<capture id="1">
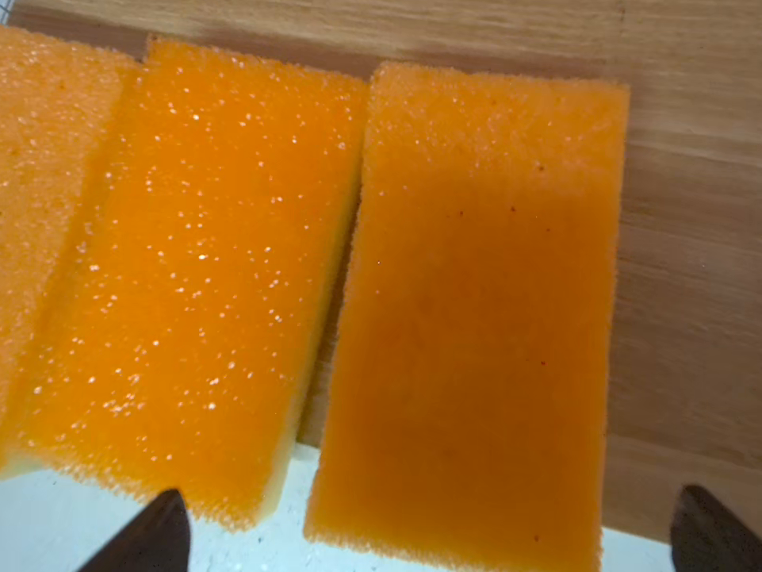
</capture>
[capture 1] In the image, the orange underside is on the left.
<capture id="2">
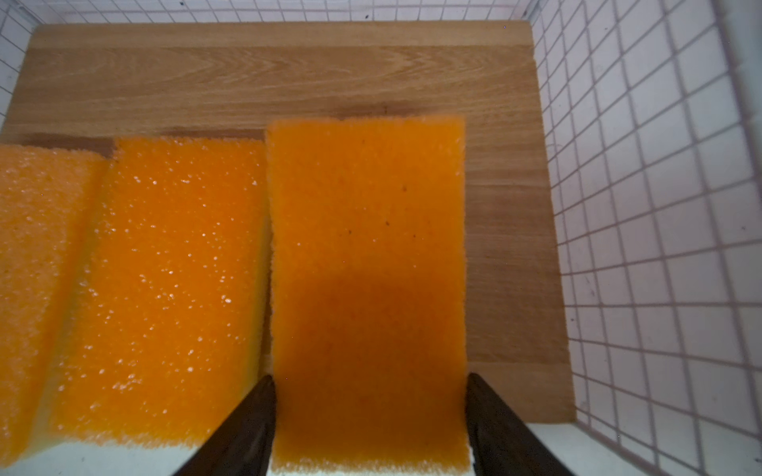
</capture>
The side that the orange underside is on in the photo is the left.
